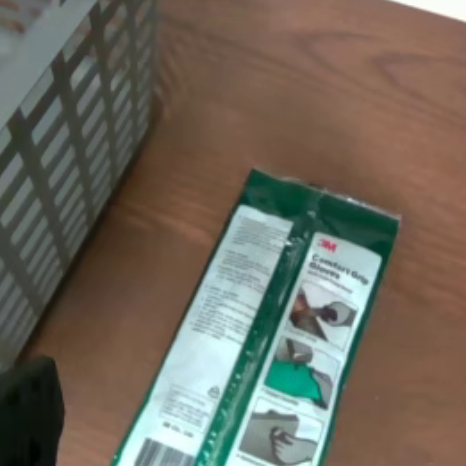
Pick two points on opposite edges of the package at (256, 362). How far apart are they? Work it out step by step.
Real size ≈ 12.9 cm
Edges: (176, 336), (339, 389)
Size in pixels = √((339 − 176)² + (389 − 336)²) = 171 px
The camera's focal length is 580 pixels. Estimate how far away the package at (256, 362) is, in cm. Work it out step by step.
Distance = focal length × real size / size in pixels = 580 × 12.9 / 171 = 43.8 cm
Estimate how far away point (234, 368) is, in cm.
42.8
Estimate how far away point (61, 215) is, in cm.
35.5
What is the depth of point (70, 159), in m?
0.331
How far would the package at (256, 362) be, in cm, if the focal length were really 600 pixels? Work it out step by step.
Distance = focal length × real size / size in pixels = 600 × 12.9 / 171 = 45.3 cm
